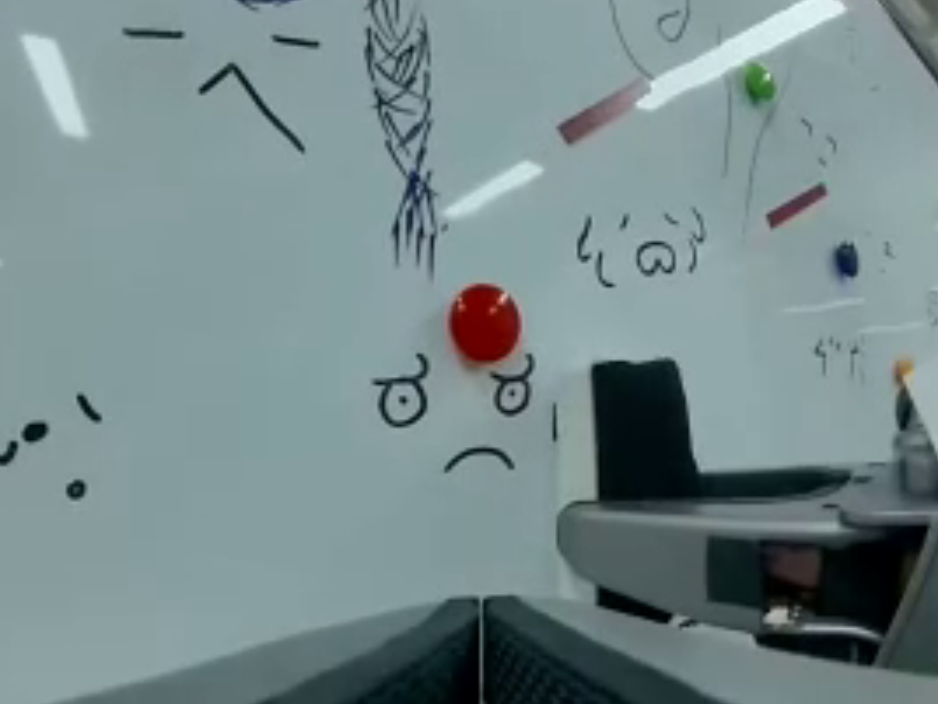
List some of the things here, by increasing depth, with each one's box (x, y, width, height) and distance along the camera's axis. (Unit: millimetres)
gray desk: [556, 480, 336, 154], 136 mm
red round magnet: [448, 284, 74, 80], 194 mm

